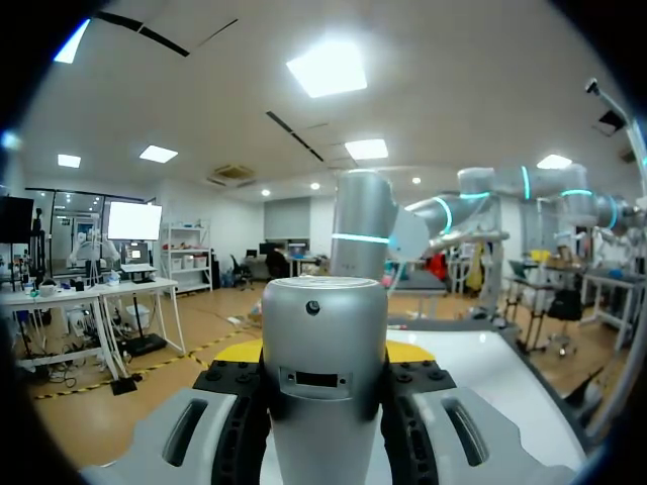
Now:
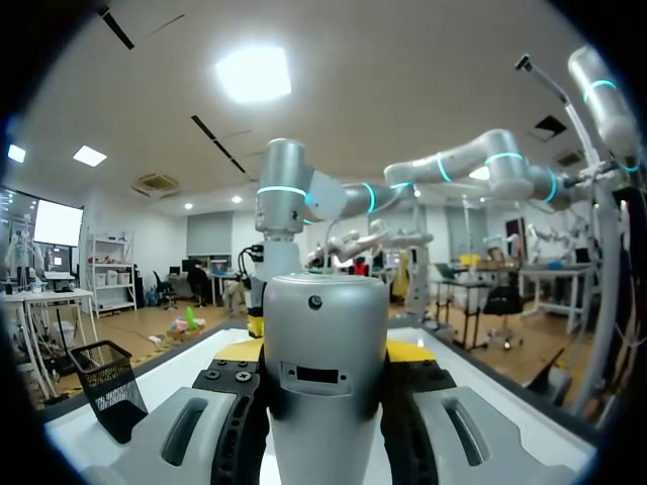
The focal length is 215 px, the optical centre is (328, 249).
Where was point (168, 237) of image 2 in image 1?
[245, 222]
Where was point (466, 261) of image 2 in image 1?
[537, 256]
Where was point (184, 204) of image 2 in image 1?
[261, 191]
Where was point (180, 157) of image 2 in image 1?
[256, 149]
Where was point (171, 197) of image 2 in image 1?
[247, 185]
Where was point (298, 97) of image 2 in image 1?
[374, 92]
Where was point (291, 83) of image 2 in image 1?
[367, 79]
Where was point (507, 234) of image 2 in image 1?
[576, 232]
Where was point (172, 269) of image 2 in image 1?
[249, 252]
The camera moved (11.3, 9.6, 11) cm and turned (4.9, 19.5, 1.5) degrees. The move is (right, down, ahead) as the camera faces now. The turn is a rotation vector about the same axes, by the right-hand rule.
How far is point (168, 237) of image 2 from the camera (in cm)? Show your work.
In image 1: (245, 222)
Lens distortion: too large to triangulate
Depth by eye ≈ 443.7 cm
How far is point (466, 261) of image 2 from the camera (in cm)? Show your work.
In image 1: (537, 256)
Lens distortion: too large to triangulate
Depth by eye ≈ 407.0 cm
